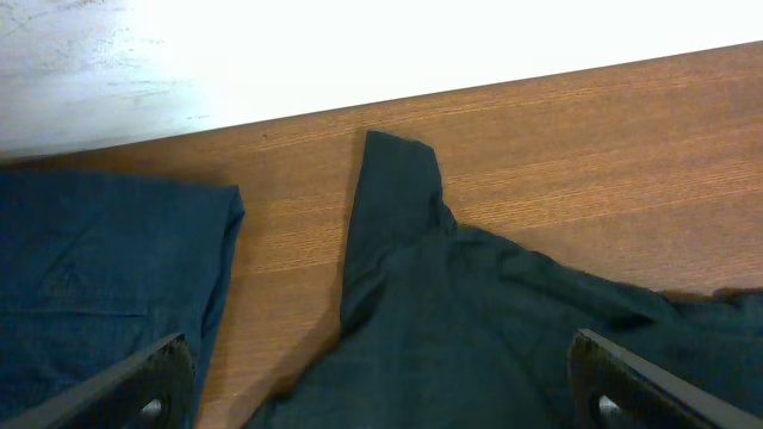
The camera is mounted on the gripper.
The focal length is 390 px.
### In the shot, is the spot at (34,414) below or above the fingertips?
below

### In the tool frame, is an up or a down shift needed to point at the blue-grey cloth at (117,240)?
down

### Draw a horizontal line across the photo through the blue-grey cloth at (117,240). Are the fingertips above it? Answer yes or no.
no

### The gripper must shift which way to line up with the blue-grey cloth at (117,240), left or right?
left

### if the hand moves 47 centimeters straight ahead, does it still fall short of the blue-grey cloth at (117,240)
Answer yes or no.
no

